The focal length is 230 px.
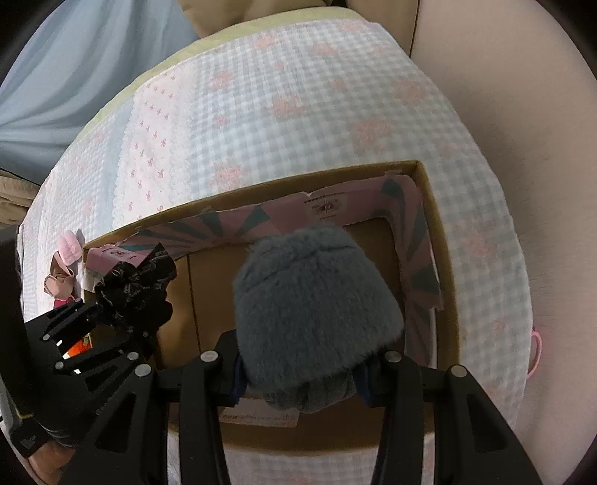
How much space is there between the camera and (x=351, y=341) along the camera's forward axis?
0.072 meters

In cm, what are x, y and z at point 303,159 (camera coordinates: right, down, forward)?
(0.4, -9.8, 22.4)

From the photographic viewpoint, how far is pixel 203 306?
0.214m

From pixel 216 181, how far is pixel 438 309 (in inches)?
9.60

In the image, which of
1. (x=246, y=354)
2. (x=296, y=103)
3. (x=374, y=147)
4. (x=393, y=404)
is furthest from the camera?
(x=296, y=103)

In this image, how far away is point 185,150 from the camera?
25.9 cm

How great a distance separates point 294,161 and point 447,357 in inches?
8.53

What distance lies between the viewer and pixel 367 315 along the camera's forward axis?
0.076 m

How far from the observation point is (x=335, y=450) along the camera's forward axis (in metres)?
0.101

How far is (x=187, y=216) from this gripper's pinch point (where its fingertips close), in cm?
9.9

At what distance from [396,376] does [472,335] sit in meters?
0.183

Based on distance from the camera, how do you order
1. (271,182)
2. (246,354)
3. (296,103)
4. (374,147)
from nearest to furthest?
(246,354) → (271,182) → (374,147) → (296,103)

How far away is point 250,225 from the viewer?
162mm

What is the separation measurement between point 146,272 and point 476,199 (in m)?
0.308

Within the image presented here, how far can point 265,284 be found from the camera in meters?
0.085

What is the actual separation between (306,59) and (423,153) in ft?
0.726

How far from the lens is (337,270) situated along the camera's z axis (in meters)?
0.082

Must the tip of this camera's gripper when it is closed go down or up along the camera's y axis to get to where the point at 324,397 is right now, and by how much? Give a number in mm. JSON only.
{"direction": "down", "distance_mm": 23}

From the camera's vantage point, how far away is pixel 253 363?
7.6 cm

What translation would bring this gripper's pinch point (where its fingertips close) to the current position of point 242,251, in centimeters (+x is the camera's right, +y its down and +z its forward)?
(-5.4, -3.9, 8.2)

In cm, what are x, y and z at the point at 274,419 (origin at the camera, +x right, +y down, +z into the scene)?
(-1.8, 11.9, 13.5)

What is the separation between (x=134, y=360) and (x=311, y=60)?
1.264ft

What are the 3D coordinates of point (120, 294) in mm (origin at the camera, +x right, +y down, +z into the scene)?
(-116, 26, 115)

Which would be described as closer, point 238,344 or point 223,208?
point 238,344

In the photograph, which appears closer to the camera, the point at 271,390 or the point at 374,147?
the point at 271,390

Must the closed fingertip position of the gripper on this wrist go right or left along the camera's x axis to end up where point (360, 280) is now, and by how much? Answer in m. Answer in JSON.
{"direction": "right", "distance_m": 0.021}
